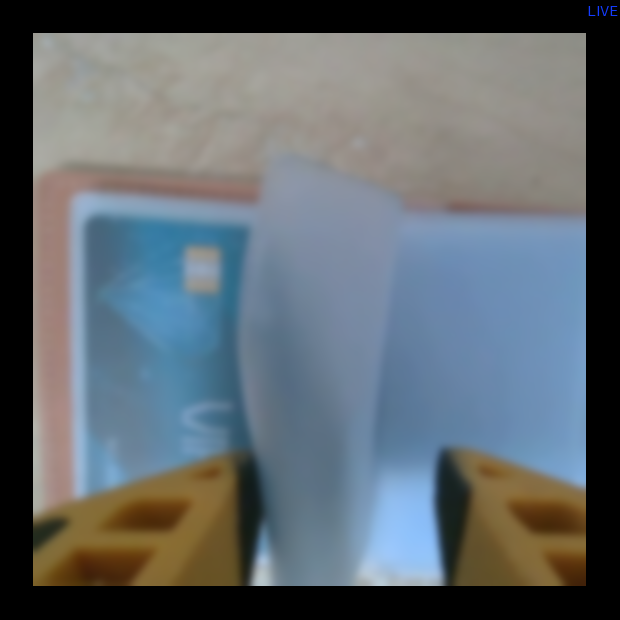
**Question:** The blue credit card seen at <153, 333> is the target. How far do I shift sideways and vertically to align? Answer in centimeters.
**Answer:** 5.0 cm to the left, then 1.6 cm up.

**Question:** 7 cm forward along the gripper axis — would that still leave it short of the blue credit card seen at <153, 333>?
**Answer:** No.

